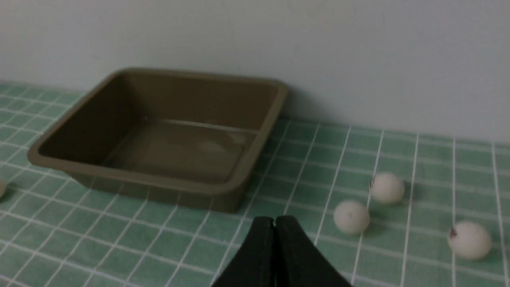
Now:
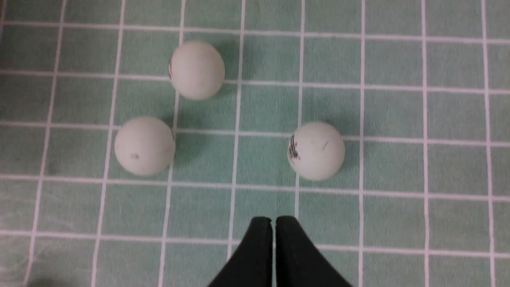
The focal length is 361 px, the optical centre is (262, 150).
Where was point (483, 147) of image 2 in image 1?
out of view
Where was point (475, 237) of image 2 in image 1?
out of view
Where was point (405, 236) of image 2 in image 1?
out of view
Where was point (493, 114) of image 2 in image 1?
out of view
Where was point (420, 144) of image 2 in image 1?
out of view
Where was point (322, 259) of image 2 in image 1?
on the gripper
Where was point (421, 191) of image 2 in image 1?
out of view
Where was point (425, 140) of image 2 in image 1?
out of view
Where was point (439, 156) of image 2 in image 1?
out of view
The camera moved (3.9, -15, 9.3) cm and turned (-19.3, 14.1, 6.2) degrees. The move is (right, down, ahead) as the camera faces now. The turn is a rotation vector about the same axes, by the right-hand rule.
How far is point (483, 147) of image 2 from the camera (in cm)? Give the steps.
Match in image 1: out of view, so can't triangulate
Depth ≈ 27.5 cm
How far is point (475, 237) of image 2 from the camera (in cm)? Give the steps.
Match in image 1: out of view, so can't triangulate
Depth ≈ 26.6 cm
